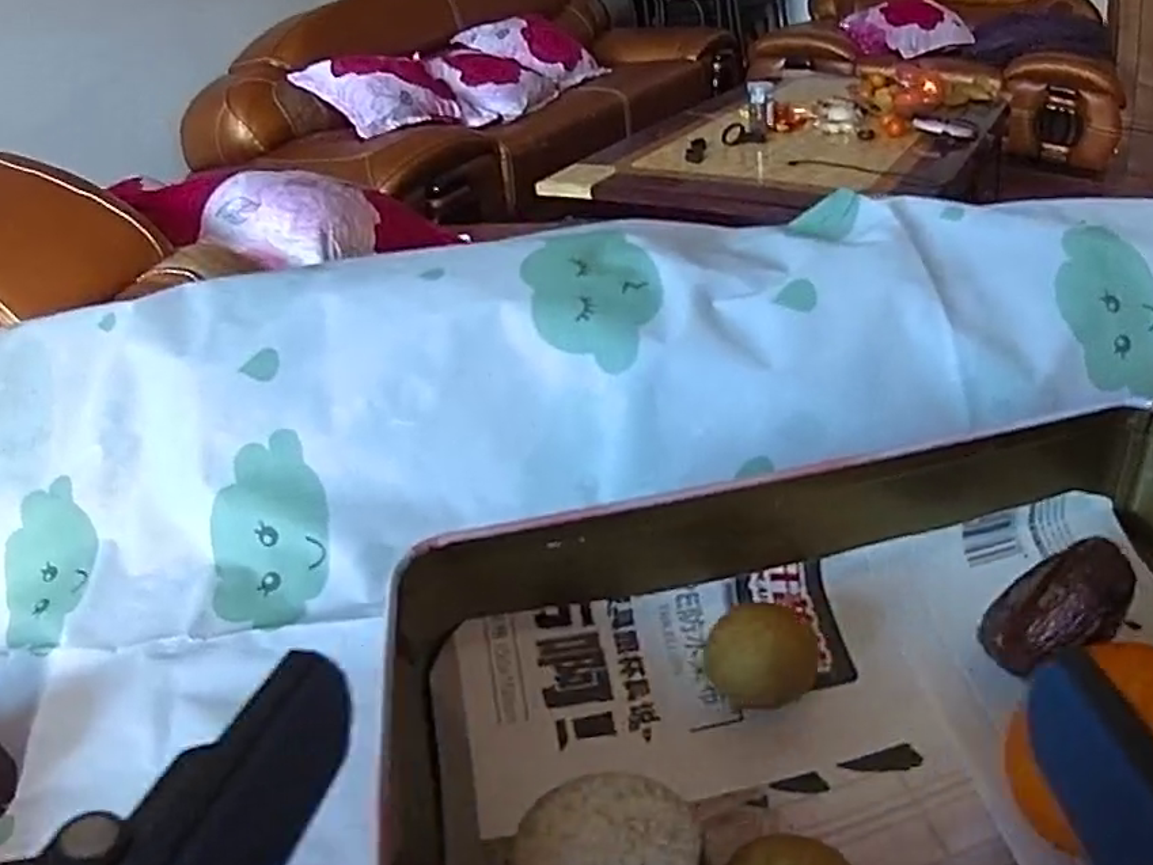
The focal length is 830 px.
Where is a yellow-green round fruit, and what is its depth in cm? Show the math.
Location: (758, 656)
Edge pixels: (704, 655), (816, 655)
Span in pixels = 816 − 704 = 112 px
True span ≈ 2.6 cm
Depth = focal length × true span ÷ span in pixels = 830 × 2.6 ÷ 112 = 19.3 cm
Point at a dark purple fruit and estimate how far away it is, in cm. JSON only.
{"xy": [1074, 600], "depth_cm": 16.7}
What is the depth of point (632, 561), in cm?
19.4
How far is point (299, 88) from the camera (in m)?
2.094
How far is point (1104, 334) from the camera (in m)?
0.258
